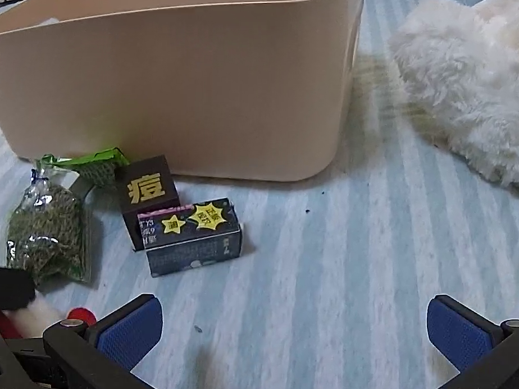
Which side of the frame should the arm head for if it wants to touch the white fluffy toy at <510, 83>: left or right? Right.
Would the white fluffy toy at <510, 83> be in the half of this photo touching the neighbouring image if the neighbour went on the left? No.
